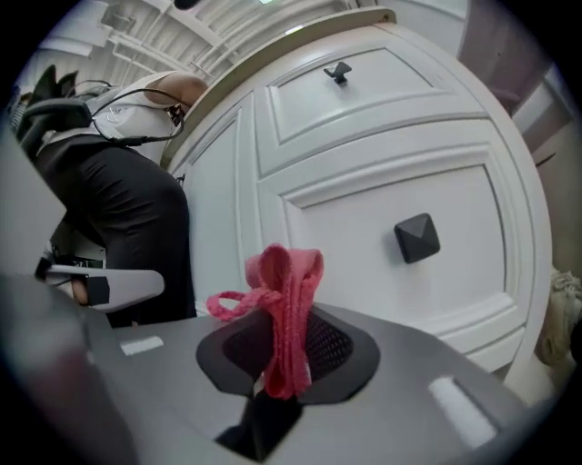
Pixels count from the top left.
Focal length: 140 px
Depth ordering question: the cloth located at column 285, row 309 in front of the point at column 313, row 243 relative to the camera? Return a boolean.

True

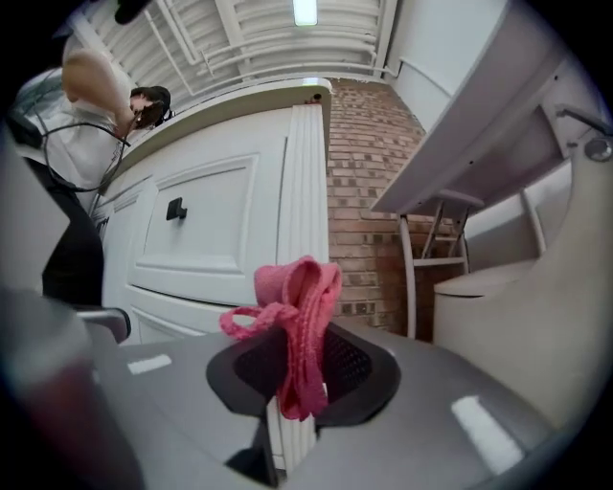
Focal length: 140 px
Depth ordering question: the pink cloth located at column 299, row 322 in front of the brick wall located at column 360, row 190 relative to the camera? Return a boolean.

True

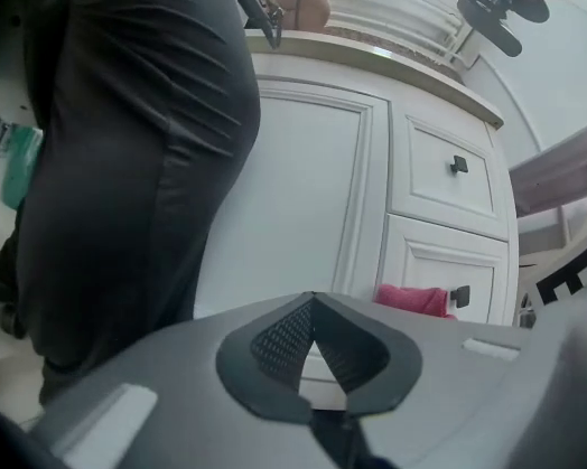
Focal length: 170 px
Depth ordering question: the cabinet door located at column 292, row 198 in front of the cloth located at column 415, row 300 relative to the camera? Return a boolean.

False

